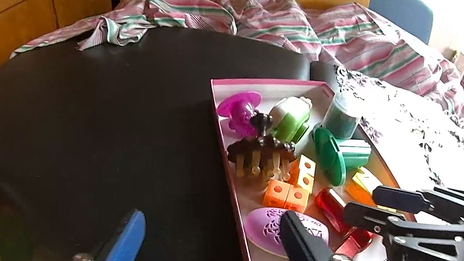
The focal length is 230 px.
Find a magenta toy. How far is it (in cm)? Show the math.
Pixel: (240, 106)
Edges: (235, 131), (241, 92)
Apparent span = √((241 − 235)² + (131 − 92)²) = 39 px
Real span ≈ 4.7 cm
Distance from the camera = focal length × real span / apparent span = 230 × 4.7 / 39 = 27.7 cm
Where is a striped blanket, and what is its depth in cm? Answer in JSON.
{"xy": [348, 34], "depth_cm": 61.6}
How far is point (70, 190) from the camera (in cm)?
22.2
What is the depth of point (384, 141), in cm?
29.9
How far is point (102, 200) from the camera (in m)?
0.219
